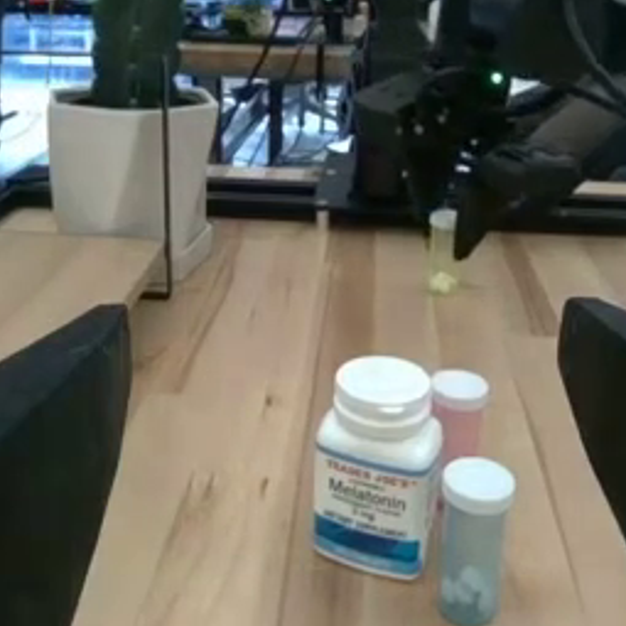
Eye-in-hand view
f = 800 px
[request] Asked to hand over the left-hand one of the two as seen in the picture, which would you give, the white bottle at pixel (x=376, y=440) or the white cap at pixel (x=475, y=482)?
[reply] the white bottle
[request] If the arm picks up the white bottle at pixel (x=376, y=440) and sets it down on the white cap at pixel (x=475, y=482), is its sideways motion in the image rightward?
[reply] yes
